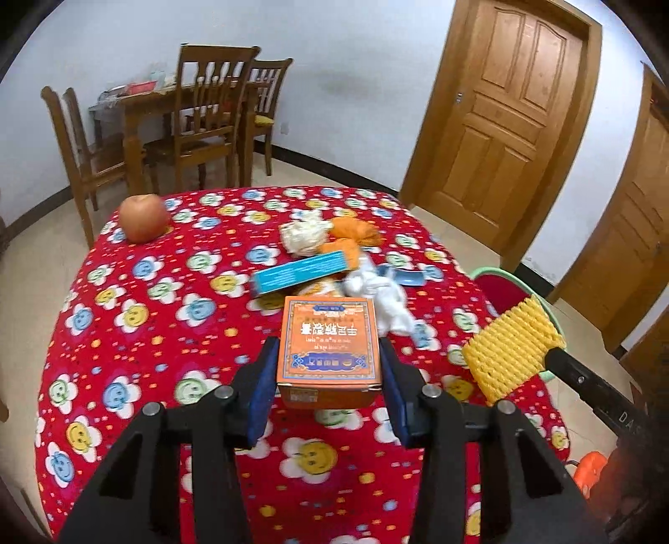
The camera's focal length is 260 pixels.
**What's the range from the camera to pixel (367, 345)? I need it in centimeters. Digits only.**
10.8

**Length of the straight line joining pixel (291, 163) and pixel (249, 303)? I need it in centimeters. Digits only.**
209.8

**I need to know which of pixel (546, 265) and pixel (225, 86) is farther from the camera.**
pixel (546, 265)

**What's the camera depth reading for pixel (291, 163)? I need it in centimeters. Digits only.**
206.6

**Work out how far pixel (249, 303) is from the camera's viewpoint. I need it in centimeters. Digits only.**
24.4

**Seen from the camera, which is farther off, pixel (358, 152) or pixel (151, 417)?**
pixel (358, 152)

